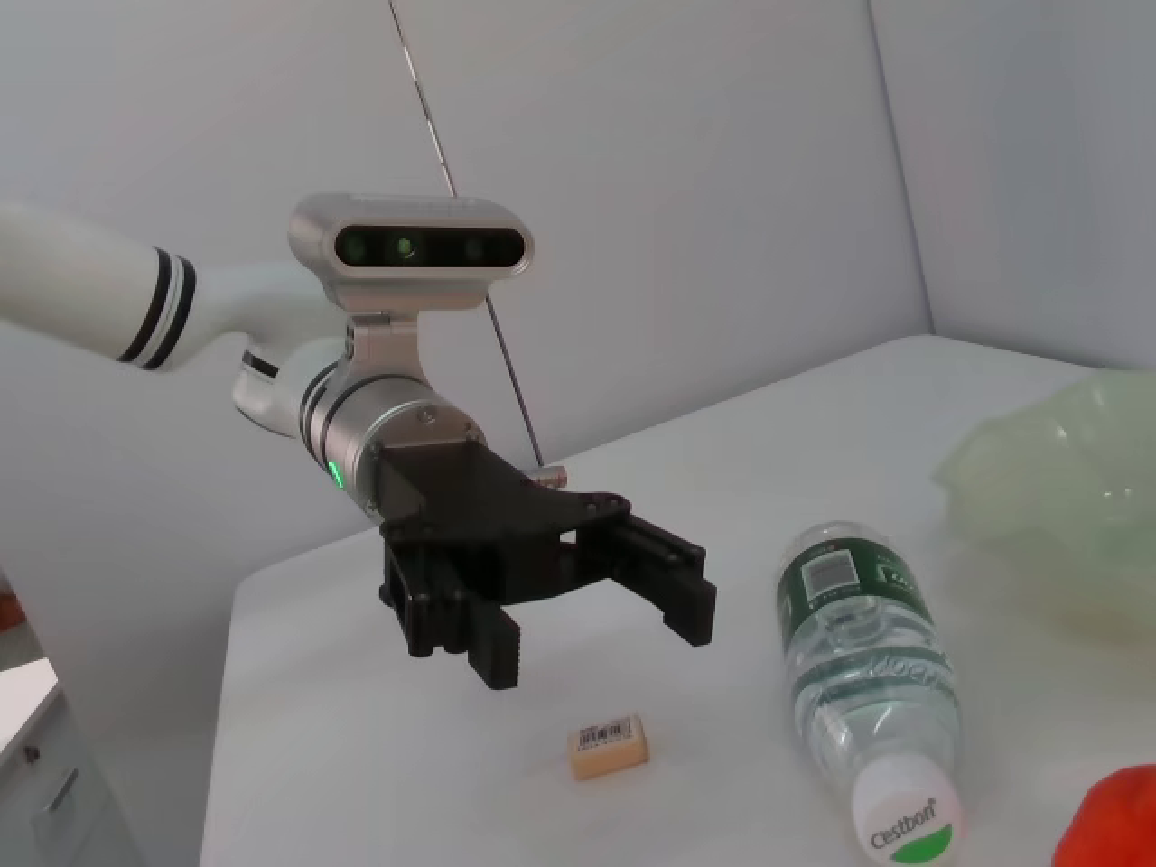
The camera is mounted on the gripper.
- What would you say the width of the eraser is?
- 0.021 m
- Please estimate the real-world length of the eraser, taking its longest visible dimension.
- 0.033 m
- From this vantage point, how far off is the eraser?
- 0.452 m
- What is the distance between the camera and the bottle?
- 0.383 m
